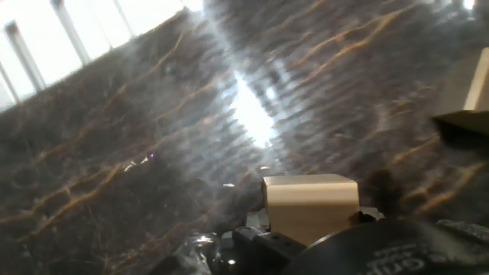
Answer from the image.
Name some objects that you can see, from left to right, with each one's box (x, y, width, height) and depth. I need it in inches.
1. beige wooden block: [264, 174, 96, 71]; 7.0 in
2. beige wooden block: [434, 48, 55, 86]; 9.8 in

